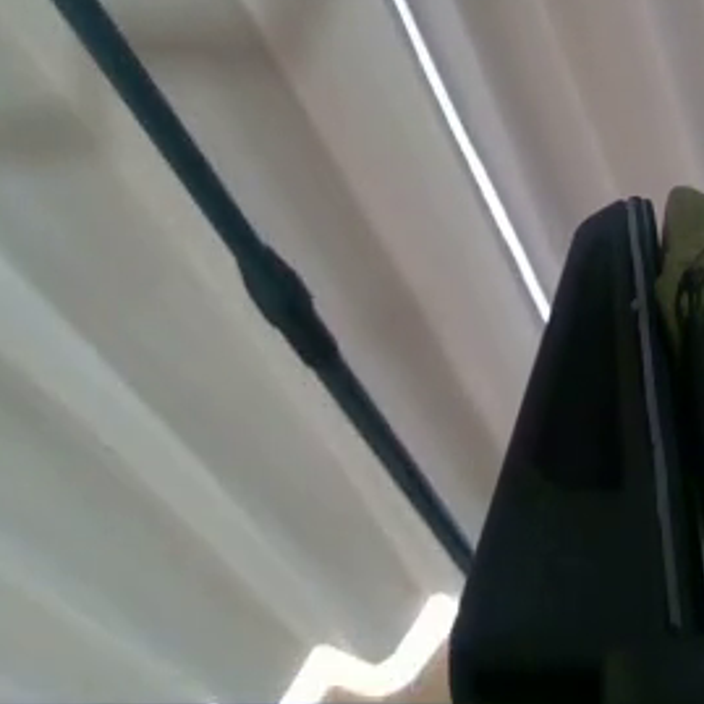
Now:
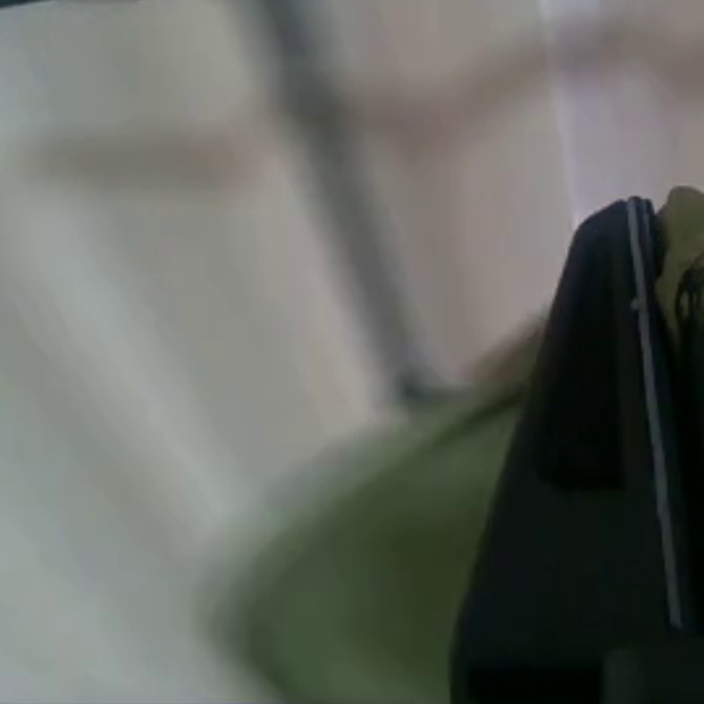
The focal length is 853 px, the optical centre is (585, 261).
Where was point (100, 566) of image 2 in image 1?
[90, 540]
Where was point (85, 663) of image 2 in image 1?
[105, 641]
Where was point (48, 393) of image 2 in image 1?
out of view
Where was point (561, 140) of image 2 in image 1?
[401, 25]
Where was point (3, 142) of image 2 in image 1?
out of view
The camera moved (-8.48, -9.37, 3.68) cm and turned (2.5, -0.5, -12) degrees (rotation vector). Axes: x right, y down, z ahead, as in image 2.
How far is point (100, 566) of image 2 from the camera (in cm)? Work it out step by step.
In image 1: (90, 540)
Lens distortion: small
Corrected for the turn = (90, 540) rotated by (-2.5, 0.5, 12) degrees = (42, 470)
Disparity in y = 470 − 566 = -96 px
Pixels from centre = 470 − 261 = 209 px
Depth = (focal length × move down − pixels from centre × move ahead) / disparity = (853 × (-9.37) − 209 × 3.68) / (-96) = (-7992.61 − 769.12) / (-96) = -8761.73 / (-96) = 91.3 cm
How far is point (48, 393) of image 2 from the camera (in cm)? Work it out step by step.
In image 1: out of view, so can't triangulate
Depth by eye ≈ 75.5 cm
